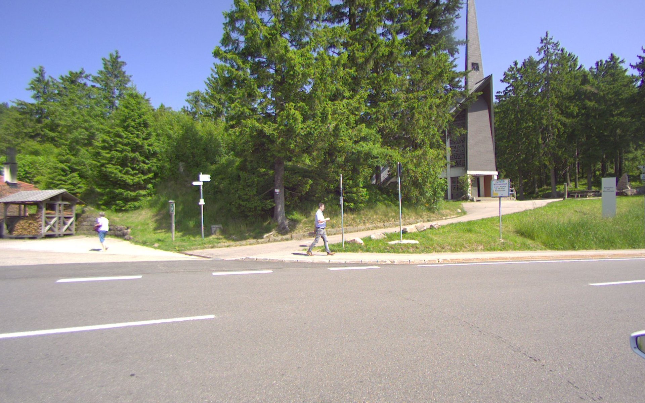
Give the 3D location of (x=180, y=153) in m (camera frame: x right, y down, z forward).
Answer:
(-10.72, -3.58, 24.58)

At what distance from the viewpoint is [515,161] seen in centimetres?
5007

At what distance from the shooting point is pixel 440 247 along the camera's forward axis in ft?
44.6

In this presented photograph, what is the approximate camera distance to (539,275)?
795 cm

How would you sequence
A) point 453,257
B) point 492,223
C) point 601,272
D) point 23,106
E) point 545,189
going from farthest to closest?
point 23,106
point 545,189
point 492,223
point 453,257
point 601,272

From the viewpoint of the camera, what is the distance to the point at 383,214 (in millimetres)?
19994

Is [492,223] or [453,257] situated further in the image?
[492,223]

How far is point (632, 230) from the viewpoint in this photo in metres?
17.8

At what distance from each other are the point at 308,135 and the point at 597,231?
51.3ft

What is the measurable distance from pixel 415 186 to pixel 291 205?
8990 millimetres

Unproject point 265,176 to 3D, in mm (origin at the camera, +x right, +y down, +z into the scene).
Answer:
(-3907, -1757, 21934)

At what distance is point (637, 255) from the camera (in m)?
12.8

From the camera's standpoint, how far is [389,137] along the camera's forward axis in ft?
68.5

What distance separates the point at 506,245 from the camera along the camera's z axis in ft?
47.9

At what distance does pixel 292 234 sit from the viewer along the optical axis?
17.0 m

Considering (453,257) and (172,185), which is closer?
(453,257)

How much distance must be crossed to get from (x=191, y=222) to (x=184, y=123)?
31.2 ft

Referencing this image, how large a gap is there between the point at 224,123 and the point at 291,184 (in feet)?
22.3

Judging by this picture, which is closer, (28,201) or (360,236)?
(360,236)

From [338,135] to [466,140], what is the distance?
2668cm

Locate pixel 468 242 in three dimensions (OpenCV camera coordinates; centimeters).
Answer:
(616, 160, 1416)

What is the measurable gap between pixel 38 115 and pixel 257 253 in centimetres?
6427

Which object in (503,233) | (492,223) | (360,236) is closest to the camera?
(360,236)
